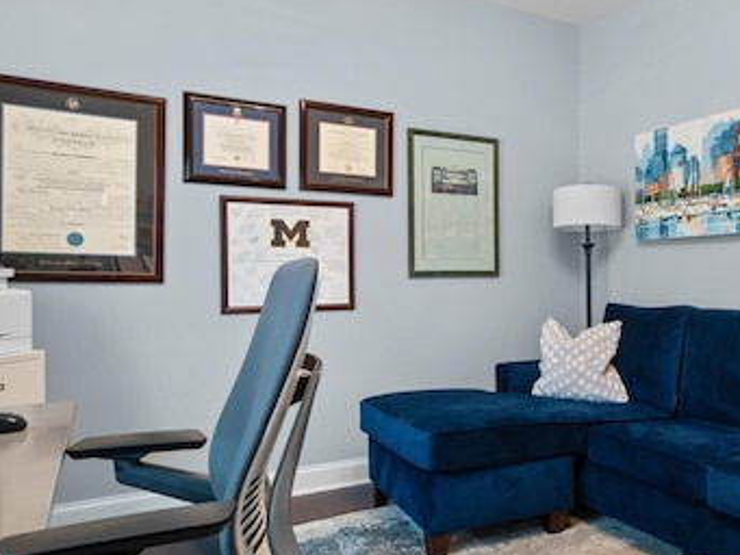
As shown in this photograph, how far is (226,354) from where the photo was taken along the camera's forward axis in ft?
10.6

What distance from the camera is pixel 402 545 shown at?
8.66 ft

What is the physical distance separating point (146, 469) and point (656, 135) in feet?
9.66

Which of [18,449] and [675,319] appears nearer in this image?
[18,449]

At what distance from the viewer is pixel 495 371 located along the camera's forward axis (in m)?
3.55

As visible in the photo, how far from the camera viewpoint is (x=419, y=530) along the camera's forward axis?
2792mm

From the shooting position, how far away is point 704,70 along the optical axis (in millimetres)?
3109

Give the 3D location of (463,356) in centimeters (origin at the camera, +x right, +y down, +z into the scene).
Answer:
(54, 45, 370)

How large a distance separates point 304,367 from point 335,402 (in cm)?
226

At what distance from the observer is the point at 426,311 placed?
11.8ft

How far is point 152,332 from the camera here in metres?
3.11

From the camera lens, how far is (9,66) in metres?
2.92

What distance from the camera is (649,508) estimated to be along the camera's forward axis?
2.34m

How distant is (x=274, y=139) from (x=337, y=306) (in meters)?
0.86

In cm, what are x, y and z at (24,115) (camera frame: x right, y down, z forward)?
(-134, -64, 293)

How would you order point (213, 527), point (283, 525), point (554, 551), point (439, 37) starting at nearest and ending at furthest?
point (213, 527) < point (283, 525) < point (554, 551) < point (439, 37)

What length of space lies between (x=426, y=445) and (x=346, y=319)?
3.52 ft

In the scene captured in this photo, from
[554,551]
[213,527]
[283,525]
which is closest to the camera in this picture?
[213,527]

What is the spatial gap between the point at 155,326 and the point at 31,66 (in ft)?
3.79

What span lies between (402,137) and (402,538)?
2000 mm

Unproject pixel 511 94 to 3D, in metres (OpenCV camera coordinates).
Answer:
(0.84, -1.08, 3.81)

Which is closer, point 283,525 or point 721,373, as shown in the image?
point 283,525

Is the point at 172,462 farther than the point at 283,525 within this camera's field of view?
Yes
